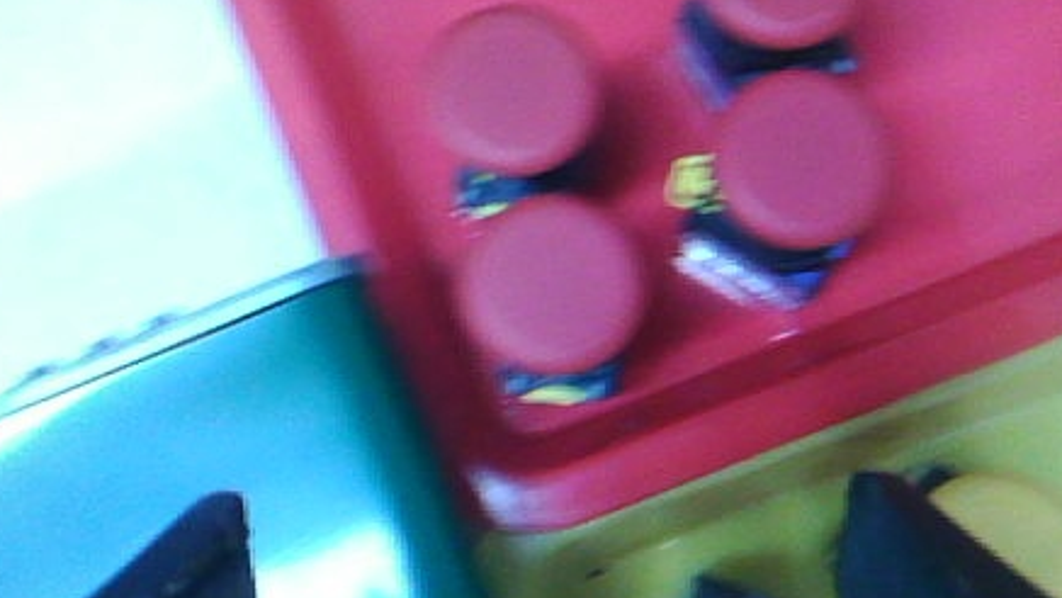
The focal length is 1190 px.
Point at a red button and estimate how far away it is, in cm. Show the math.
Location: (555, 295)
Edges: (481, 238), (627, 339)
Span in pixels = sqrt((627 - 481)^2 + (339 - 238)^2) = 178 px
Actual span: about 3.7 cm
Distance = focal length * actual span / span in pixels = 1190 * 3.7 / 178 = 24.7 cm
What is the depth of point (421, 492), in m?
0.25
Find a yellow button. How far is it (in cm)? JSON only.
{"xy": [1014, 518], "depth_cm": 23.3}
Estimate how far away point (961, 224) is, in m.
0.32
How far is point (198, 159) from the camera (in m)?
0.34
